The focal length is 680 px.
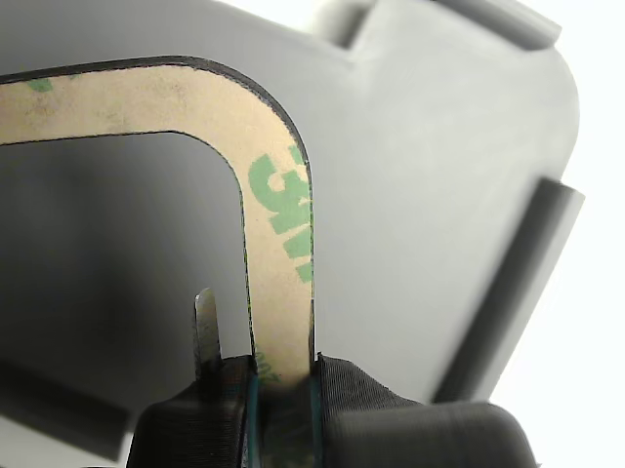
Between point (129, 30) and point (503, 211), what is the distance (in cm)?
13.6

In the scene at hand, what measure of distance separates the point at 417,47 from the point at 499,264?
7.7 cm

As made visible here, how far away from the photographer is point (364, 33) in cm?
20.3

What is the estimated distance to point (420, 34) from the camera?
20.3 cm

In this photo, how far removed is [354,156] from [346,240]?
2.7 cm

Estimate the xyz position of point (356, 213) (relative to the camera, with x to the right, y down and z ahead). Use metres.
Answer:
(0.010, -0.012, 0.214)

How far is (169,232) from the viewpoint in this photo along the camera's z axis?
21.0 cm

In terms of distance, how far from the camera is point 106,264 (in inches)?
8.35

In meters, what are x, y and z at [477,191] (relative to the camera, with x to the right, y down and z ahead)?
(0.050, -0.019, 0.216)

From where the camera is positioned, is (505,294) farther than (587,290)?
No

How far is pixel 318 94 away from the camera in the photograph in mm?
205

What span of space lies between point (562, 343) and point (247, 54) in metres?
0.192

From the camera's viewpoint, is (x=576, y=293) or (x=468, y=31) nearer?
(x=468, y=31)

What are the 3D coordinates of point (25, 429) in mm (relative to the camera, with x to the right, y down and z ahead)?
(-115, 69, 225)

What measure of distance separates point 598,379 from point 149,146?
23.3cm

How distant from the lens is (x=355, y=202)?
213 mm

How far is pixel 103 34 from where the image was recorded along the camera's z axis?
19.4 centimetres

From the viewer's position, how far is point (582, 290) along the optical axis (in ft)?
0.937

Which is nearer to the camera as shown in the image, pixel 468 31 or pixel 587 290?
pixel 468 31

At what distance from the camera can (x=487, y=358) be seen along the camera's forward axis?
0.698ft

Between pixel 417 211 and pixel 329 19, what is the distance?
68 millimetres
